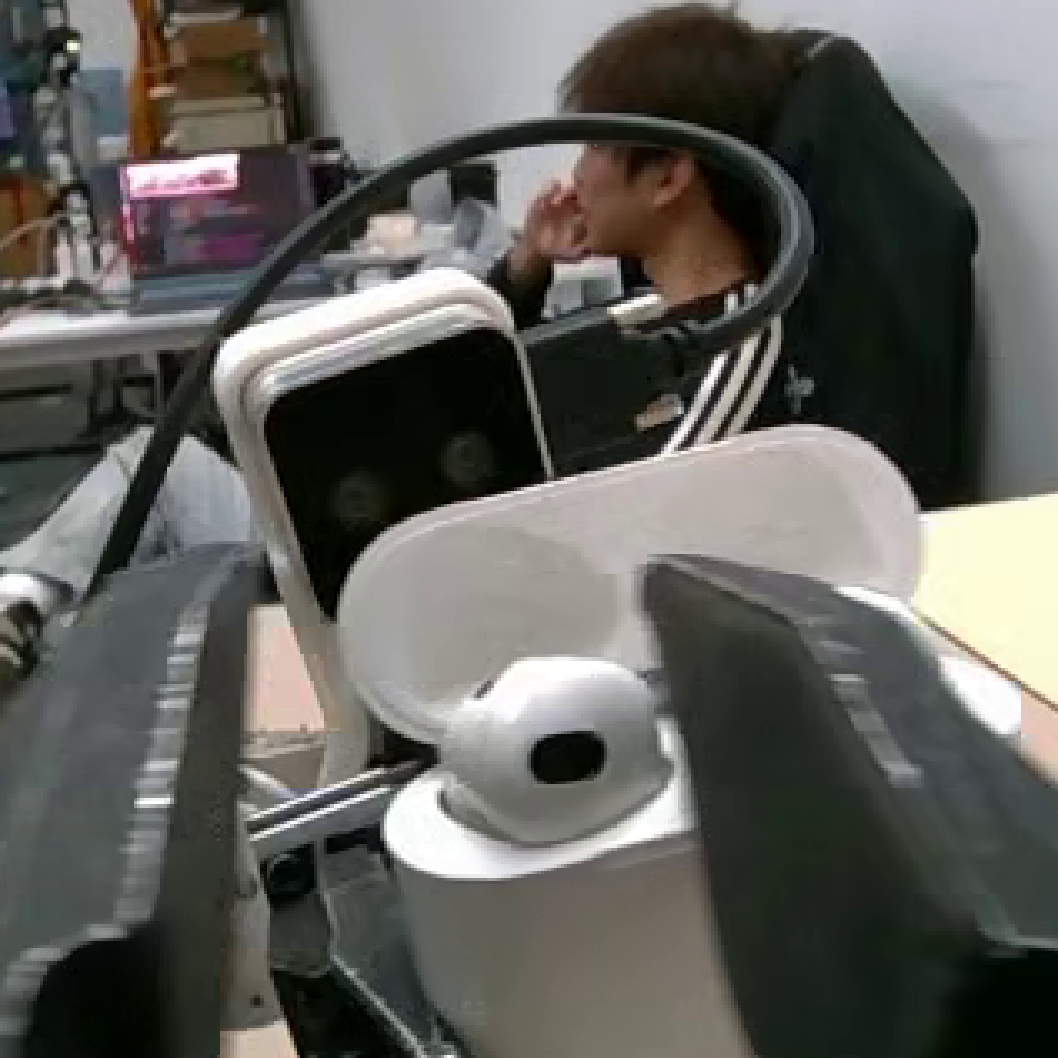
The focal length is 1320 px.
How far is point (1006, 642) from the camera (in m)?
0.618
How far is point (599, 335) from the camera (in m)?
0.214
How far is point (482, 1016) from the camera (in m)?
0.137
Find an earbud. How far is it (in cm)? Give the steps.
Pixel: (555, 755)
Edge pixels: (555, 659), (555, 842)
Span in the image = 842 - 659 = 183 px
True span ≈ 1.9 cm
Distance = focal length × true span / span in the image = 1320 × 1.9 / 183 = 13.7 cm
